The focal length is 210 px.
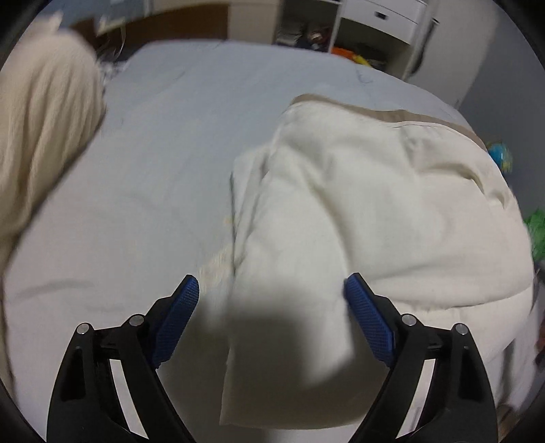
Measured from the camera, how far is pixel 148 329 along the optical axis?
0.213 ft

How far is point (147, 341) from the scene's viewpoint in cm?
6.0

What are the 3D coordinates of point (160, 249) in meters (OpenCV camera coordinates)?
(-0.102, 0.022, 0.174)

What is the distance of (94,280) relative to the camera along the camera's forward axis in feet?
0.481

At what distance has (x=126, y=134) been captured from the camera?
266 millimetres

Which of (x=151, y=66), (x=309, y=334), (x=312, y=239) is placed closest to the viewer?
(x=309, y=334)

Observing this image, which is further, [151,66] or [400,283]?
[151,66]

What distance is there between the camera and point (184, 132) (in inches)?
10.48

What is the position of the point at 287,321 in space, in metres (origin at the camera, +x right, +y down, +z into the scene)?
(0.009, 0.054, 0.109)

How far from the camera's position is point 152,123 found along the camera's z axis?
27.9cm

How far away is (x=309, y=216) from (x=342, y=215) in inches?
0.89

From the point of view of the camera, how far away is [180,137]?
25.9 centimetres

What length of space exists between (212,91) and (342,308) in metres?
0.410

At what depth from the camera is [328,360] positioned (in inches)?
3.77

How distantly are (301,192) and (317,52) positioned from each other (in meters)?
0.716

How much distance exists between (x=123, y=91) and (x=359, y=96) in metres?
0.585

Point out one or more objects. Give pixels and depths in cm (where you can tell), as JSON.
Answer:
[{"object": "pale blue bed", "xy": [164, 143], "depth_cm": 25.2}, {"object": "large cream-white padded garment", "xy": [358, 211], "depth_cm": 13.3}, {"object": "beige knit cloth", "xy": [41, 130]}]

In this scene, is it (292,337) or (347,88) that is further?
(347,88)
